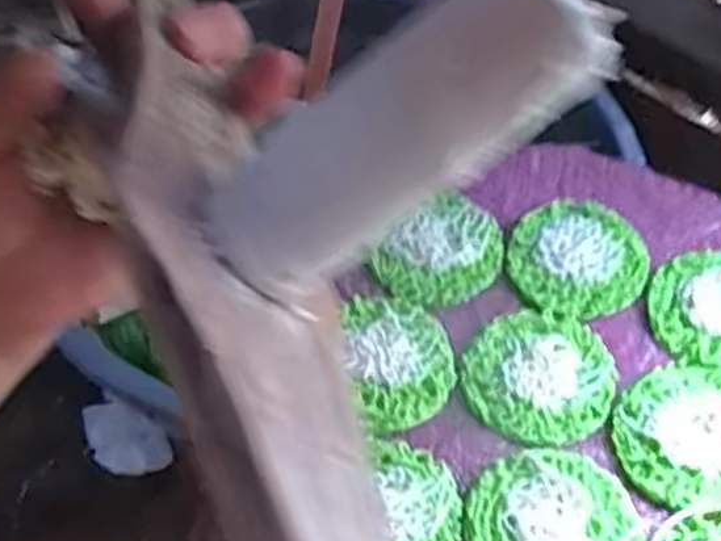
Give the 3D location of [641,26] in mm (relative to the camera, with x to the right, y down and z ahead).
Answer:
(264, -229, 840)

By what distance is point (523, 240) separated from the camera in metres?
0.530

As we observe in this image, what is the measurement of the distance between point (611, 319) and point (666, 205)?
9.6cm

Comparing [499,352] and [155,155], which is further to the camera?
[499,352]

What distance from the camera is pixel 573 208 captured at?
1.781 ft

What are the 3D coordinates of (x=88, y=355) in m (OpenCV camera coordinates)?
(-0.155, 0.048, 0.499)

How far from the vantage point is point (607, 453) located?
0.452 metres

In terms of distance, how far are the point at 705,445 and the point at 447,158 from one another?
12.89 inches

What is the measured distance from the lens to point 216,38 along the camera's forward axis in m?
0.253

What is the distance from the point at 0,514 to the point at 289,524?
21.57 inches

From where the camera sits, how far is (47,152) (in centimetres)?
24.2

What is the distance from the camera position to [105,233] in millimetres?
263

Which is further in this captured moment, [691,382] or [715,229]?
[715,229]

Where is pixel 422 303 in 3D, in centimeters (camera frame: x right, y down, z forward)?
(3.5, 1.9, 50.4)

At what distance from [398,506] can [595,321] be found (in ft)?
0.532

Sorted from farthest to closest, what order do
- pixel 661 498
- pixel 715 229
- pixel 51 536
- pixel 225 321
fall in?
1. pixel 51 536
2. pixel 715 229
3. pixel 661 498
4. pixel 225 321

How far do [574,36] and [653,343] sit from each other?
1.192 ft

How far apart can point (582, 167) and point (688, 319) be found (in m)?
0.124

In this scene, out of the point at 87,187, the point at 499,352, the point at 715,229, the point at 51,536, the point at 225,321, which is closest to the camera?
the point at 225,321

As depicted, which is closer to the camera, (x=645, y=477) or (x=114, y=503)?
(x=645, y=477)

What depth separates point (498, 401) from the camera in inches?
18.31

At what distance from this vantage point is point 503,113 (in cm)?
17.4

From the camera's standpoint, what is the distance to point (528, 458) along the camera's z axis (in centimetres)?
44.1
